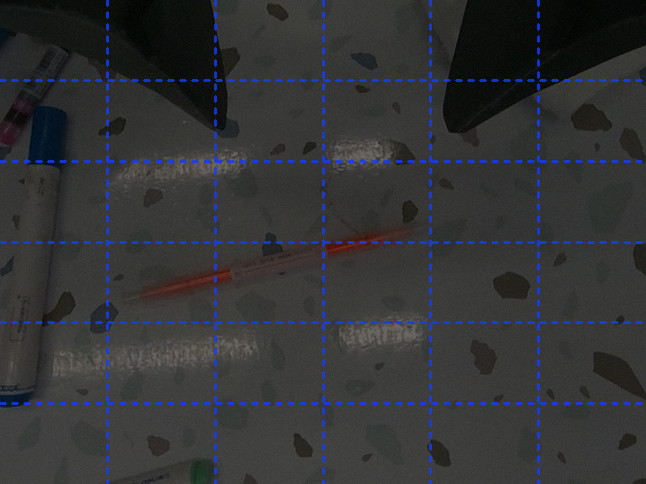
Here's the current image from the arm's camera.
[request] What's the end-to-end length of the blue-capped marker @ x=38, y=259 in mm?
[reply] about 142mm
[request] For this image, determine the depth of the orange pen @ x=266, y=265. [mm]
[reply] about 222mm
